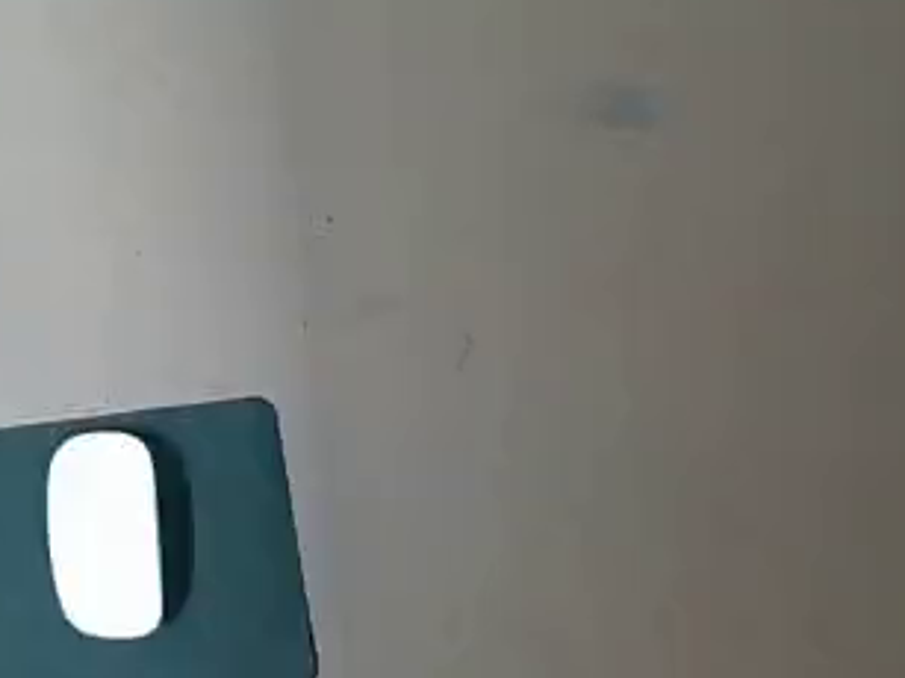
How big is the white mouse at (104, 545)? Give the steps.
Actual span ≈ 11.1 cm
Edge pixels: (98, 431), (110, 637)
Apparent span = √((110 - 98)² + (637 - 431)²) = 206 px
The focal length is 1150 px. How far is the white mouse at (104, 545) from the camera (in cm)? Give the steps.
Distance = focal length × actual span / apparent span = 1150 × 11.1 / 206 = 62.0 cm
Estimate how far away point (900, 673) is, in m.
0.621
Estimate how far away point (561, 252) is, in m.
0.592
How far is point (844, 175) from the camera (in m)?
0.581
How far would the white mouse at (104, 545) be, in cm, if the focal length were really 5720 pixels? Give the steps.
Distance = focal length × actual span / apparent span = 5720 × 11.1 / 206 = 308.2 cm
